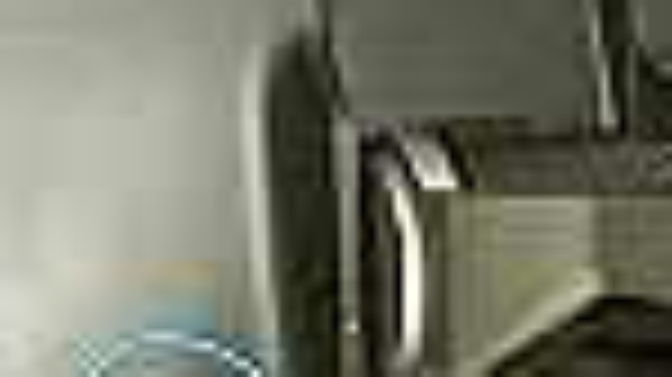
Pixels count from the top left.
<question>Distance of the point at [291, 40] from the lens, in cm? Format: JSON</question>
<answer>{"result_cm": 41.8}</answer>
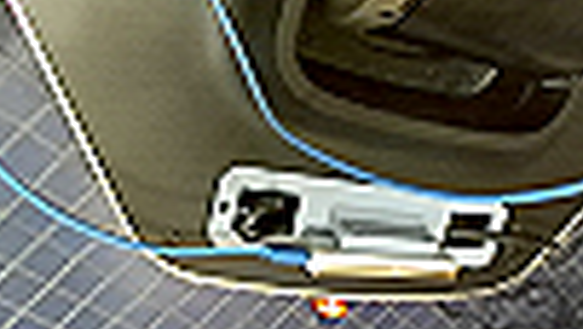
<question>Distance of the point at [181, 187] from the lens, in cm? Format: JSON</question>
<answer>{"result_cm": 30.7}</answer>
